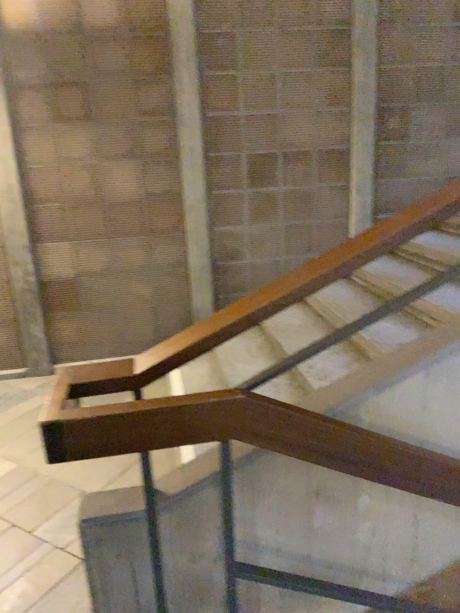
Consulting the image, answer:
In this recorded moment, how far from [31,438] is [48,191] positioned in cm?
158

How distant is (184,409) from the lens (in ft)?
3.93

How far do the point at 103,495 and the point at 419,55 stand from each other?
3.42 metres

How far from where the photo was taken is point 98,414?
3.90ft

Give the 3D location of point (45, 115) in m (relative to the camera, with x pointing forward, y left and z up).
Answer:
(3.25, 1.17, 1.18)

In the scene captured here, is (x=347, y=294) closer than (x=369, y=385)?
No

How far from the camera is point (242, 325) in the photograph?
1.41 metres

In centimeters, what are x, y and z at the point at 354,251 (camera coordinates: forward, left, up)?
(135, -33, 13)

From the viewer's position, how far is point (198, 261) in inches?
144

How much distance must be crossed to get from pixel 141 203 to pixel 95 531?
2427 mm

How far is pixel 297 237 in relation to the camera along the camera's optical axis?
3732 mm

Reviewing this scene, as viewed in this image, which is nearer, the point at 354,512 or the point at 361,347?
the point at 354,512

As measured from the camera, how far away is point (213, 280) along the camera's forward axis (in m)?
3.73

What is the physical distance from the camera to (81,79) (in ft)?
10.6

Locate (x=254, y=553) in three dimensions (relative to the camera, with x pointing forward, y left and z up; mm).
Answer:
(1553, -76, -773)

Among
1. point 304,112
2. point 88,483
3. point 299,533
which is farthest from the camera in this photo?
point 304,112

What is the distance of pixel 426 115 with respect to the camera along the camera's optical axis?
3.59m

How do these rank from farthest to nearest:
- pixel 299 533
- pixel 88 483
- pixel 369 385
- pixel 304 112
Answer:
pixel 304 112 > pixel 88 483 > pixel 299 533 > pixel 369 385

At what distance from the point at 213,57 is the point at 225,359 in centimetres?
196

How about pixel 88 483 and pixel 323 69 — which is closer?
pixel 88 483

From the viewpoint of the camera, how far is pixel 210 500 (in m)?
1.45

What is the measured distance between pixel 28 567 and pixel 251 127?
9.31ft

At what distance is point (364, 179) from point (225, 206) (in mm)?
1017
